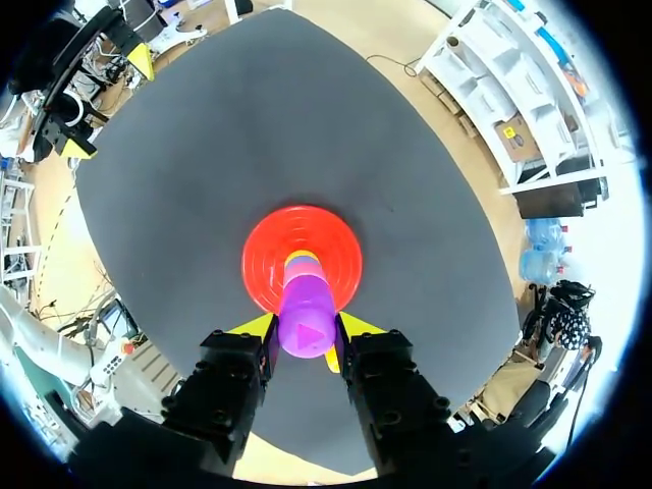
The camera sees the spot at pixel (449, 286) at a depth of 33.4 centimetres.
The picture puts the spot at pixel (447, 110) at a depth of 108.2 centimetres.
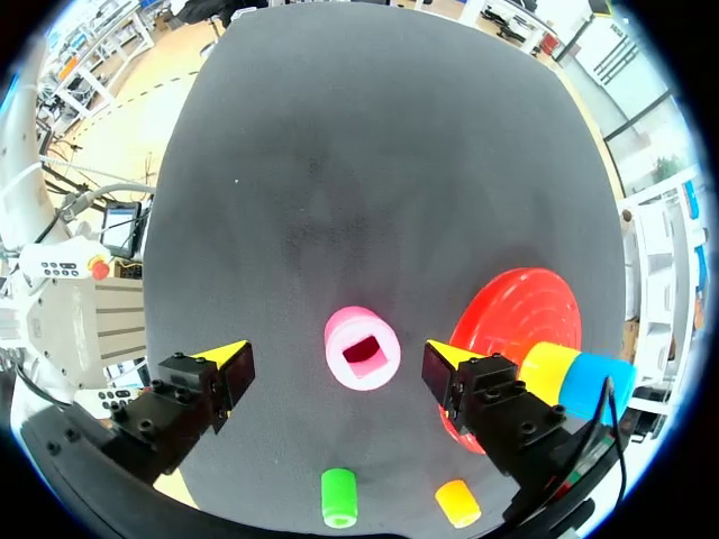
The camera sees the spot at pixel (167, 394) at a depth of 5.2 centimetres.
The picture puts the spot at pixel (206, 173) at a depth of 16.2 centimetres.
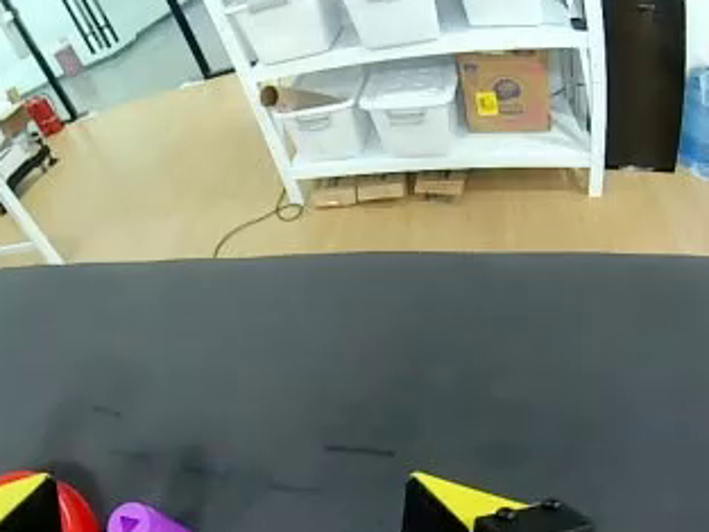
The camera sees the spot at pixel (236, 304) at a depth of 41.1 centimetres.
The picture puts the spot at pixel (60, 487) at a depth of 28.2 centimetres.
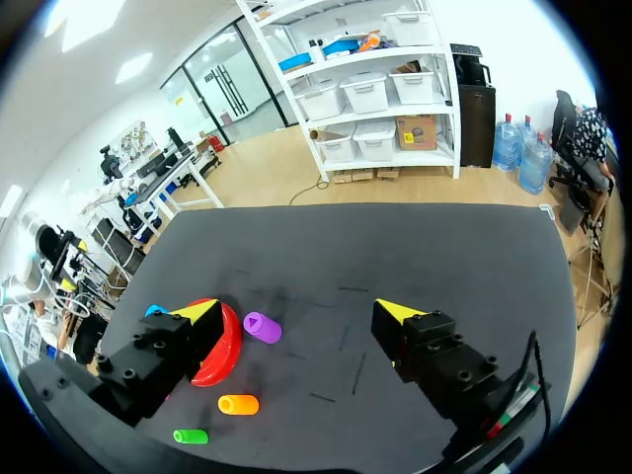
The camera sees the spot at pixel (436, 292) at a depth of 23.3 centimetres.
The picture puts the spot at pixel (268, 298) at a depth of 33.5 centimetres.
